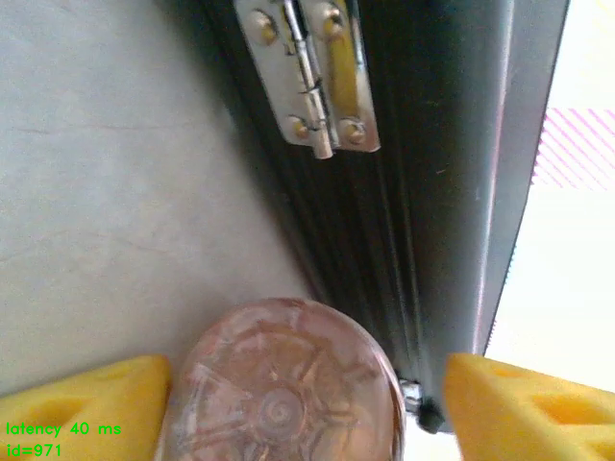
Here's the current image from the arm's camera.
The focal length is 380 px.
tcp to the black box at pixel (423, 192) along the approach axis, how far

0.6 cm

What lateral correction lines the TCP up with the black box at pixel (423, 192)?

2.5 cm right

